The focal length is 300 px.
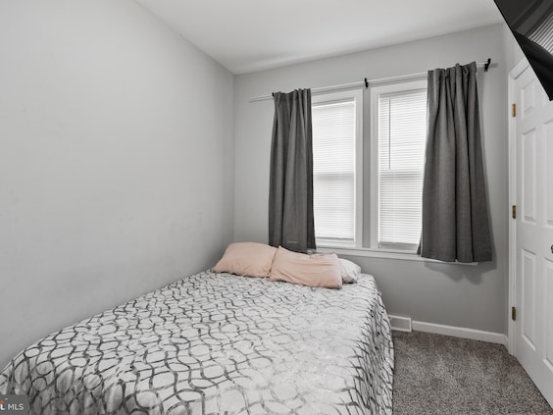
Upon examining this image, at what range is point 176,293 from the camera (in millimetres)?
2248

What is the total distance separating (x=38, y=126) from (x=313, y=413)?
188 cm

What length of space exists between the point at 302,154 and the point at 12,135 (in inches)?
87.1

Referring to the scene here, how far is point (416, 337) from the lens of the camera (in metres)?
2.62

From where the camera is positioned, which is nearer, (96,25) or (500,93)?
(96,25)

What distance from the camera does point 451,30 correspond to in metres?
2.58

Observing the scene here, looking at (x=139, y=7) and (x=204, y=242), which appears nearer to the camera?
(x=139, y=7)

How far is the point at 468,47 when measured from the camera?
2563mm

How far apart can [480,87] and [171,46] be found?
2617 mm

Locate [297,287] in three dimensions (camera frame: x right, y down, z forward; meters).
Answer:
(0.17, 0.65, 2.42)

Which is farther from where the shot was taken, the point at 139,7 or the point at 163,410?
the point at 139,7

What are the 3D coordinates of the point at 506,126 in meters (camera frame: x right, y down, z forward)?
(1.85, -0.66, 2.45)

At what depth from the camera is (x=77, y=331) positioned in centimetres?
162

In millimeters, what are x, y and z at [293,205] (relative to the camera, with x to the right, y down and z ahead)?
(173, -20, 3061)

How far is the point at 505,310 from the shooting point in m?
2.49

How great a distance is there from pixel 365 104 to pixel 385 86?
9.0 inches

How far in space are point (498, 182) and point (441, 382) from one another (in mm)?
1618

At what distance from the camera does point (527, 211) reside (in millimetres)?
2121

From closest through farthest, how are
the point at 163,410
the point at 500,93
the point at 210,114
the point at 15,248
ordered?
1. the point at 163,410
2. the point at 15,248
3. the point at 500,93
4. the point at 210,114

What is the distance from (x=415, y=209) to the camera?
2.75 metres

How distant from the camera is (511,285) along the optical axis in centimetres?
234

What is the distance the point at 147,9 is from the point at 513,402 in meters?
3.59

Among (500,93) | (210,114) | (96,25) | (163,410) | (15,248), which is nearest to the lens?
(163,410)
